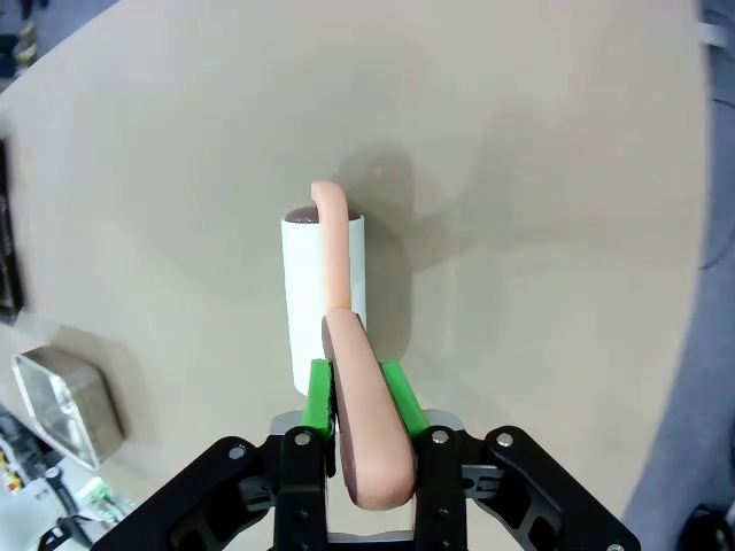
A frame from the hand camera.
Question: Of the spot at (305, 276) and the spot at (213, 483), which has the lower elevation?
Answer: the spot at (305, 276)

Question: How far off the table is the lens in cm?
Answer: 22.3 cm

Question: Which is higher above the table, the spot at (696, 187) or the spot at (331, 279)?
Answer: the spot at (331, 279)

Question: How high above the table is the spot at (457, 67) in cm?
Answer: 0.0 cm

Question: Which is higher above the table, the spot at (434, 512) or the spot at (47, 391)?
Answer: the spot at (434, 512)

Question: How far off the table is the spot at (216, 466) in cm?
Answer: 16.2 cm

